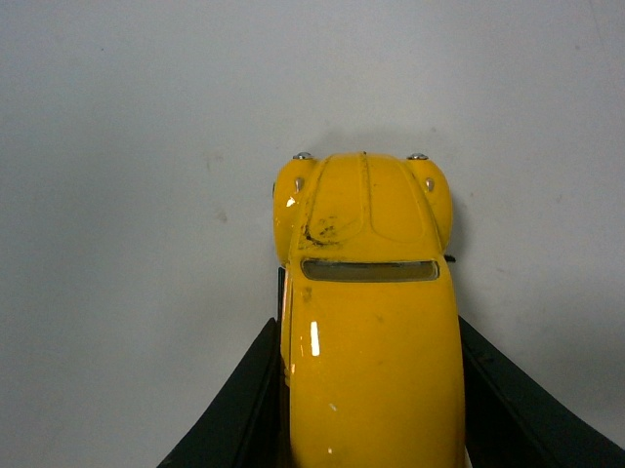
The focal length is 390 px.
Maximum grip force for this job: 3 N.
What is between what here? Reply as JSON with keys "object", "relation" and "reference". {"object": "yellow toy car", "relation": "between", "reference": "black gripper fingers"}
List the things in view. Yellow toy car, black gripper fingers, pale grey surface
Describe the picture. A yellow toy car is seen from above between two black gripper fingers, over a plain pale grey surface.
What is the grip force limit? The maximum grip force is 3 N.
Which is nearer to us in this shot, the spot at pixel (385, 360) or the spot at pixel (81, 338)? Comparing the spot at pixel (385, 360) and the spot at pixel (81, 338), the smaller distance from the camera belongs to the spot at pixel (385, 360).
